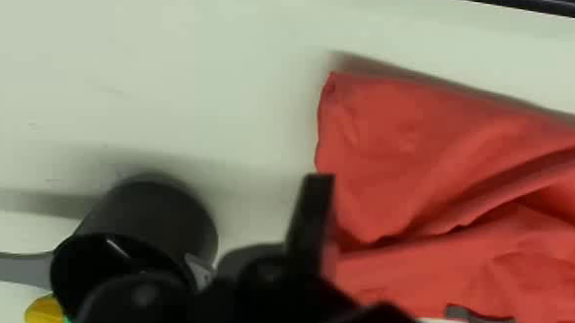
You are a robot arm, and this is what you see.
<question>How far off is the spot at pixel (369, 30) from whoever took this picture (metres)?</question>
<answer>About 0.532 m.</answer>
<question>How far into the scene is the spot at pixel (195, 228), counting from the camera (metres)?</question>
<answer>About 0.616 m.</answer>
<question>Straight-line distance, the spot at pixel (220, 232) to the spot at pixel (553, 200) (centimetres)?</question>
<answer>About 29.0 cm.</answer>
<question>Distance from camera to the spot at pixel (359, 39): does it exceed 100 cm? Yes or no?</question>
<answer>No.</answer>
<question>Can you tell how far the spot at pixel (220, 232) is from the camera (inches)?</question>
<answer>About 26.0 in.</answer>
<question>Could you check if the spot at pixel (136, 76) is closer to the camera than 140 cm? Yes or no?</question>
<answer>Yes.</answer>
